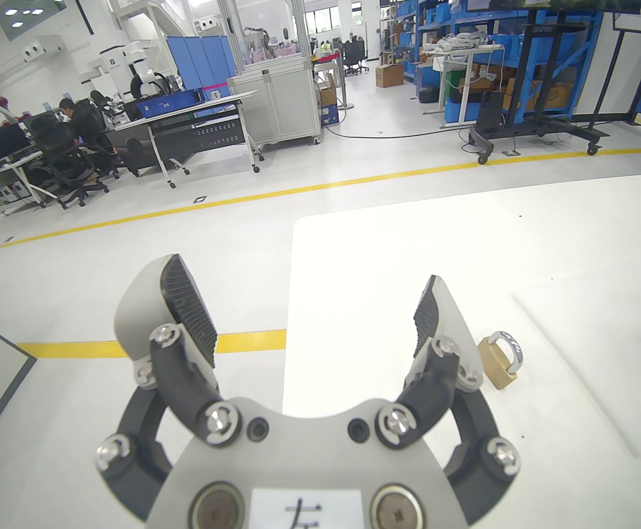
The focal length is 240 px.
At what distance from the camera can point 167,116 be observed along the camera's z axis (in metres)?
2.117

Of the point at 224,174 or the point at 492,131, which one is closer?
the point at 492,131

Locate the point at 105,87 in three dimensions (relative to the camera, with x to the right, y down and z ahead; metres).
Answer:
(-3.071, -2.647, 3.272)

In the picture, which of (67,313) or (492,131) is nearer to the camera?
(67,313)

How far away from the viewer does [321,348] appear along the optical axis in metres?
0.299

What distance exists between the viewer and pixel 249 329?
115.7 centimetres

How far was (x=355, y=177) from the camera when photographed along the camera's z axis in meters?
2.111

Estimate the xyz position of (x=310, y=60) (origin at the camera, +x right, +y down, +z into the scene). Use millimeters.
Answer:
(-7, -2123, 2401)

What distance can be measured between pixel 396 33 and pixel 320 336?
734.7 cm

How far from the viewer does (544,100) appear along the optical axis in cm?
186.2

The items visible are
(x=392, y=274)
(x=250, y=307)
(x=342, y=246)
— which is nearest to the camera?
(x=392, y=274)

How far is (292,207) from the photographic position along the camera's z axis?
1.907 meters

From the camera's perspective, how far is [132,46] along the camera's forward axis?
243.4 centimetres

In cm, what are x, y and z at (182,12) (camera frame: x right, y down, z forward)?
(-323.7, -629.6, 539.9)

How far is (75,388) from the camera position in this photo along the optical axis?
3.446 feet

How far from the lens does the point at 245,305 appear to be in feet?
4.184

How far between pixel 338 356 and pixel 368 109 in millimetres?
4265

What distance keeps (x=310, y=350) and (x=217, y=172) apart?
2.942 metres

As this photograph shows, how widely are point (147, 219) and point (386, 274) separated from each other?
98.26 inches

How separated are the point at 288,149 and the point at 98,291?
7.812 ft

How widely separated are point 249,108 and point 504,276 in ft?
10.066

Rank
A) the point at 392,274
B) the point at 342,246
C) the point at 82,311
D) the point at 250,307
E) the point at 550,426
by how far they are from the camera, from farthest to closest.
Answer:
the point at 82,311, the point at 250,307, the point at 342,246, the point at 392,274, the point at 550,426
